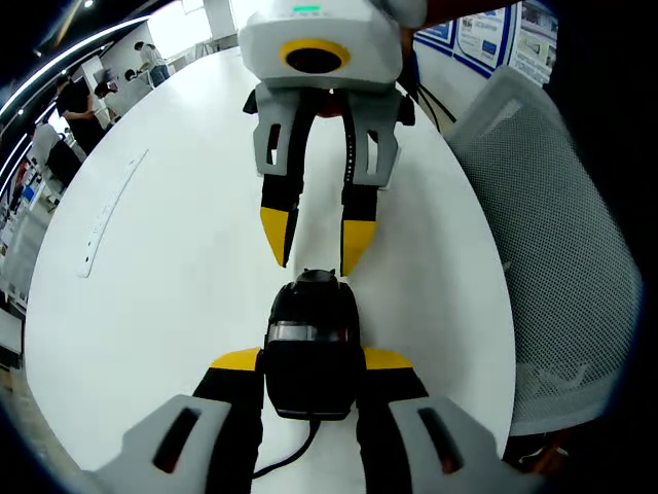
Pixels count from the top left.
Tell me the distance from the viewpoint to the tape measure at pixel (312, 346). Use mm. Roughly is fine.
Somewhere near 83mm.
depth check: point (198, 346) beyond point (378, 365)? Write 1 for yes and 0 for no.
1
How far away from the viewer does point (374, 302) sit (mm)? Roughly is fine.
172mm, roughly.
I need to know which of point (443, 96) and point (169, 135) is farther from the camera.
Point (443, 96), I'd say.
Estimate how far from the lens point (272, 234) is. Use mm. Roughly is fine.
Roughly 151mm from the viewpoint.
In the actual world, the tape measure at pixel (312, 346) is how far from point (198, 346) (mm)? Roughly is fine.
The distance is about 135mm.
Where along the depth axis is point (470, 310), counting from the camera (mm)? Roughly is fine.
Somewhere near 162mm.
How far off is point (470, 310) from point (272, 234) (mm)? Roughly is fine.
Close to 187mm.
